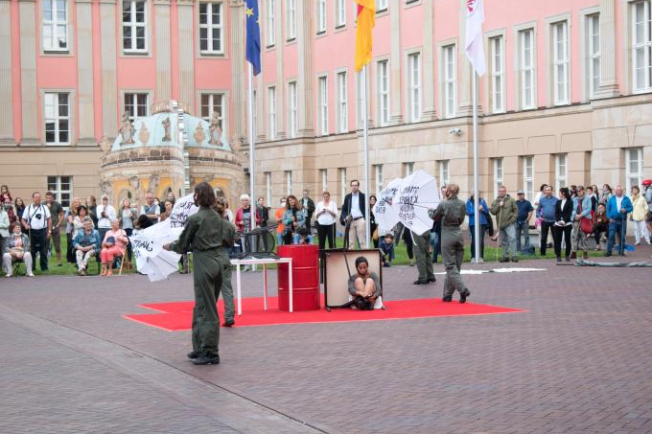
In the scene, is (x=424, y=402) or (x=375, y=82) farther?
(x=375, y=82)

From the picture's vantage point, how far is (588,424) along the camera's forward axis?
9757 millimetres

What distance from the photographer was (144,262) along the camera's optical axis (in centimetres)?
1814

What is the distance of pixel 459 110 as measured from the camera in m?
47.4

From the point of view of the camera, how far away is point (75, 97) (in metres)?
66.0

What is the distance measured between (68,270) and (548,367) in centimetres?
2007

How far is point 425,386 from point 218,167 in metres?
38.2

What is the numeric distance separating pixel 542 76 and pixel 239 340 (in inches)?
1148

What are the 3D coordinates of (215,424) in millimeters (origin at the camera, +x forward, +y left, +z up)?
(10068, 854, -1604)

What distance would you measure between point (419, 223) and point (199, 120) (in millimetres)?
28614

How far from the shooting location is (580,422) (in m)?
9.87

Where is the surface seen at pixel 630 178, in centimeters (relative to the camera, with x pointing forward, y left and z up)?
(3883, -906, 114)

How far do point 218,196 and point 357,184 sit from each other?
401 inches

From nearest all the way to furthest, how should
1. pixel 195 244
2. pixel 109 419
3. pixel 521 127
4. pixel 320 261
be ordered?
pixel 109 419 → pixel 195 244 → pixel 320 261 → pixel 521 127

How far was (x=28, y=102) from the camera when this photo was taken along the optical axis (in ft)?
213

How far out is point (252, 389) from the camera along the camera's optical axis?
11.8 m

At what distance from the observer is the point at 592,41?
41027 millimetres

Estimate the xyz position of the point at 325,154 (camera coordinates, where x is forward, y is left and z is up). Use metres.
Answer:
(59.26, 0.02, 2.83)

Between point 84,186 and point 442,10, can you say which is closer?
point 442,10

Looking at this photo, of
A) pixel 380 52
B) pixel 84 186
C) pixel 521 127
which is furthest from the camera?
pixel 84 186

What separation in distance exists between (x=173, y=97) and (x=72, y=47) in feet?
18.4

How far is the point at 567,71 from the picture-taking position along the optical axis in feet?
138

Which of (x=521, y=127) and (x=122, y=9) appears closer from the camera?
(x=521, y=127)
